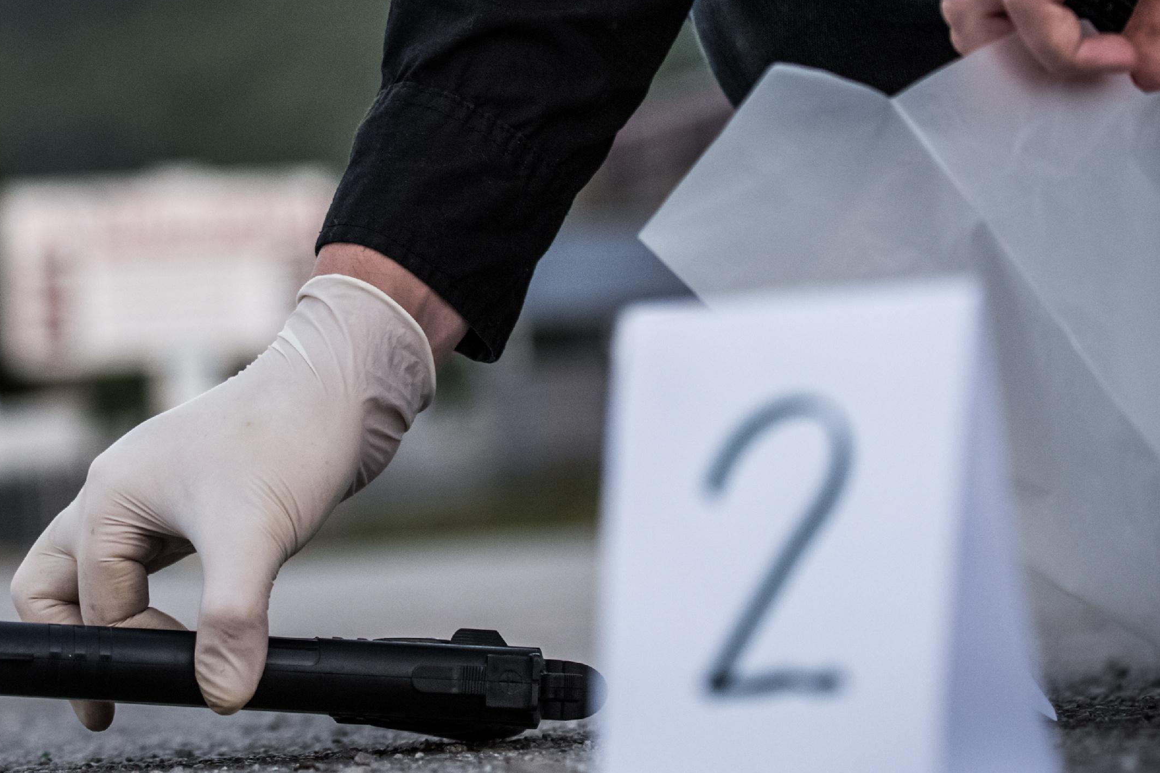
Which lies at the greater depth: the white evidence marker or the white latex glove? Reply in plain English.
Probably the white latex glove.
